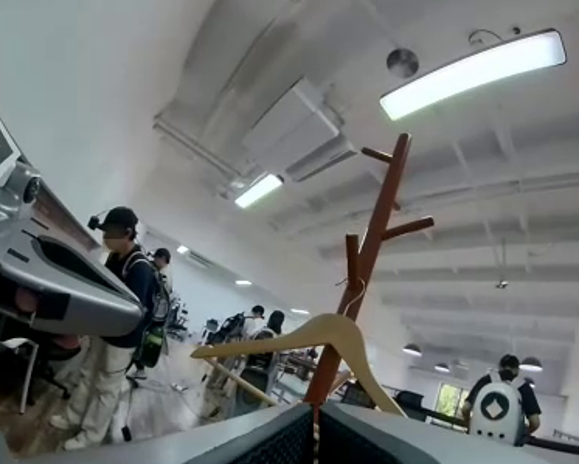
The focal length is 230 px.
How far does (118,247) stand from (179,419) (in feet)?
6.12

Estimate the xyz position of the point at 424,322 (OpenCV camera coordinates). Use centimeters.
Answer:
(291.7, 187.0, 426.6)

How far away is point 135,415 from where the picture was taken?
155.8cm

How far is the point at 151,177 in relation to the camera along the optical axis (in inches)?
139.63

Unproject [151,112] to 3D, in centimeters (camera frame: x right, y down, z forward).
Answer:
(-142.7, -127.0, 228.0)

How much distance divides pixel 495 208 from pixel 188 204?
14.636 ft

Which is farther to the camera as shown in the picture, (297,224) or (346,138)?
(297,224)

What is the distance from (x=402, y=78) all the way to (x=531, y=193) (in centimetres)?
207.6

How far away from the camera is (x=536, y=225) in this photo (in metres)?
2.10

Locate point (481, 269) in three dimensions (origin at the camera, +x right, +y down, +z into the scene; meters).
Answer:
(3.243, 0.491, 3.155)

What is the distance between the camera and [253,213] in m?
4.49

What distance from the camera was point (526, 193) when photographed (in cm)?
184.9

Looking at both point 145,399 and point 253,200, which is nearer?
point 145,399

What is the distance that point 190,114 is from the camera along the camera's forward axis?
2.65 metres

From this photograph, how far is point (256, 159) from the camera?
2310mm

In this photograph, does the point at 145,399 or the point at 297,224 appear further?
the point at 297,224

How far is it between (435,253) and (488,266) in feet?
3.08

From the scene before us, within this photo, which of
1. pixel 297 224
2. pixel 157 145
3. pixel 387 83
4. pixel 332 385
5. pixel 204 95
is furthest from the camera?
pixel 297 224

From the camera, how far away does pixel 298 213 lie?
13.338ft

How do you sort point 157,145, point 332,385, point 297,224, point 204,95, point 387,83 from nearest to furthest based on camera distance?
point 332,385 < point 387,83 < point 204,95 < point 157,145 < point 297,224

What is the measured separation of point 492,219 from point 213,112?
3.63 meters

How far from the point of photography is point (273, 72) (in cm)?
197.8

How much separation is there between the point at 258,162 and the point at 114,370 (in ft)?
6.71
